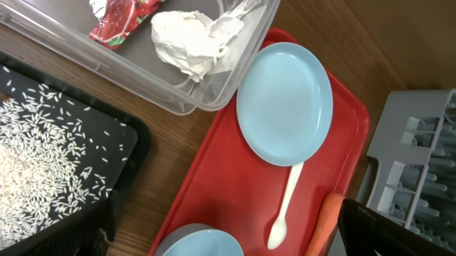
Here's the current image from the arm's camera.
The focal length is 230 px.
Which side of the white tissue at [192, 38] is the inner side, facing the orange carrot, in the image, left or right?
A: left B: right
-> B
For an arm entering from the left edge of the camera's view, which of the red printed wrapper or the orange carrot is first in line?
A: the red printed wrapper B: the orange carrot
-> A
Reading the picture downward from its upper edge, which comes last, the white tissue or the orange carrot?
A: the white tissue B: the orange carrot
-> B
